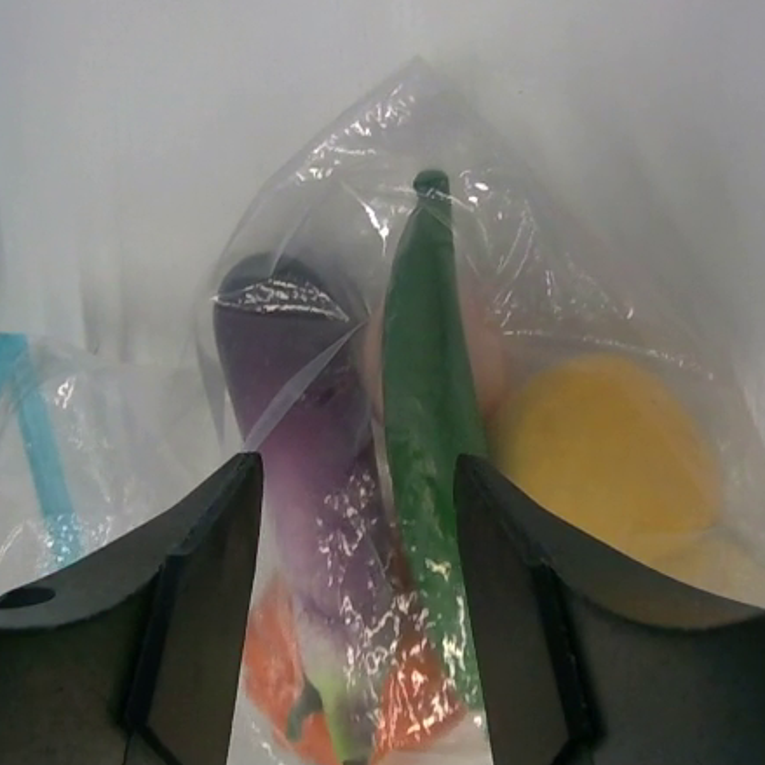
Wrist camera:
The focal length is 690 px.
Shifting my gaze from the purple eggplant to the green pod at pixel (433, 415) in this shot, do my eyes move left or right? right
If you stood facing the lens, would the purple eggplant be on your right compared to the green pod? yes
